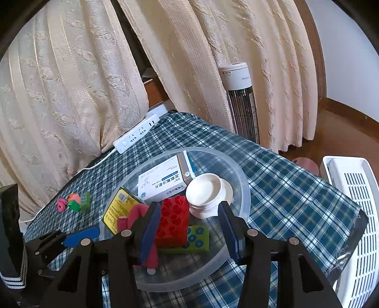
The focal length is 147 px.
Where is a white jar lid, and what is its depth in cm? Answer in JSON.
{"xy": [206, 189], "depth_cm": 19.3}
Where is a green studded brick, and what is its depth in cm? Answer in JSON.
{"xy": [198, 239], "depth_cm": 14.4}
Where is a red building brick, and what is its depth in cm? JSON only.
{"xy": [174, 220], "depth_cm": 14.7}
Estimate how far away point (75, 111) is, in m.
0.35
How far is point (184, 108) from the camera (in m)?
0.55
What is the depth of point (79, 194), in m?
0.37
